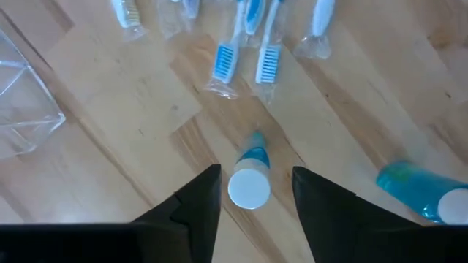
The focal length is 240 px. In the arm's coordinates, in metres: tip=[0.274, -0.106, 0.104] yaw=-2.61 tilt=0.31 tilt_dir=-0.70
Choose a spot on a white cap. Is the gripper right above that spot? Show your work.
White cap: pixel (249, 190)
Spot straight below the gripper: (258, 168)
Offset right in the picture ~ -0.005 m
Offset up in the picture ~ -0.012 m
Picture right, in the arm's axes = (cos(yaw), sin(yaw)) = (cos(-2.61), sin(-2.61)) = (-0.862, -0.507)
Picture up, in the arm's axes = (-sin(yaw), cos(yaw)) = (0.507, -0.862)
Move = offset right * picture right + offset up * picture up = -0.005 * (-0.862, -0.507) + (-0.012) * (0.507, -0.862) = (-0.002, 0.013) m
New position = tip + move = (0.274, -0.106) + (-0.002, 0.013) = (0.272, -0.093) m
Distance to move = sqrt((-0.002)**2 + 0.013**2) = 0.013 m
Lined up (within 0.02 m)? 0.013 < 0.02, so yes
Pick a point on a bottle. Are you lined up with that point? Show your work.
Bottle: pixel (431, 193)
Spot straight below the gripper: (258, 168)
Offset right in the picture ~ 0.110 m
Offset up in the picture ~ -0.022 m
Picture right, in the arm's axes = (cos(yaw), sin(yaw)) = (cos(-2.61), sin(-2.61)) = (-0.862, -0.507)
Picture up, in the arm's axes = (-sin(yaw), cos(yaw)) = (0.507, -0.862)
Move = offset right * picture right + offset up * picture up = 0.110 * (-0.862, -0.507) + (-0.022) * (0.507, -0.862) = (-0.106, -0.037) m
New position = tip + move = (0.274, -0.106) + (-0.106, -0.037) = (0.168, -0.143) m
Distance to move = sqrt((-0.106)**2 + (-0.037)**2) = 0.112 m
Lined up (within 0.02 m)? 0.112 >= 0.02, so no
